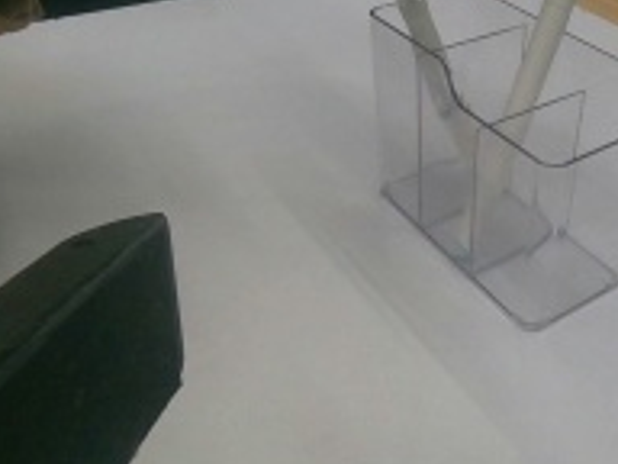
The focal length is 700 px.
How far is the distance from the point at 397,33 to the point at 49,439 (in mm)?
252

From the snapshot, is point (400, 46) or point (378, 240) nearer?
point (400, 46)

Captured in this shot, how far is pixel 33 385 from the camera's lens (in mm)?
71

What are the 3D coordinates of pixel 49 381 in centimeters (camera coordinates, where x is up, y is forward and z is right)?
(-1.4, 7.3, -2.4)

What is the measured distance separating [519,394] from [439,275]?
0.074 metres

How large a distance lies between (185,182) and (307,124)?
8.6cm

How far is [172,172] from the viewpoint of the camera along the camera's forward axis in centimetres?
40.7

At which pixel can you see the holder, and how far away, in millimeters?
(519, 153), 244 millimeters

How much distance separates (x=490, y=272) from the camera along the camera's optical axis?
0.296m

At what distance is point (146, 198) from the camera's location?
389 mm

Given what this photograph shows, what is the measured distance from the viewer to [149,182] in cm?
40.1

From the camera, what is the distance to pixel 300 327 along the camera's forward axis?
12.12 inches

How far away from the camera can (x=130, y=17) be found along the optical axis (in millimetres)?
578

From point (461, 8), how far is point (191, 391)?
0.213 meters

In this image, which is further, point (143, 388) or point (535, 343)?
point (535, 343)

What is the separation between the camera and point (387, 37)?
0.996ft

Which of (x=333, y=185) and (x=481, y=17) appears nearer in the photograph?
(x=481, y=17)

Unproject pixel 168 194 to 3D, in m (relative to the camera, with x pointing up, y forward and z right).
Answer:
(0.020, 0.391, -0.073)
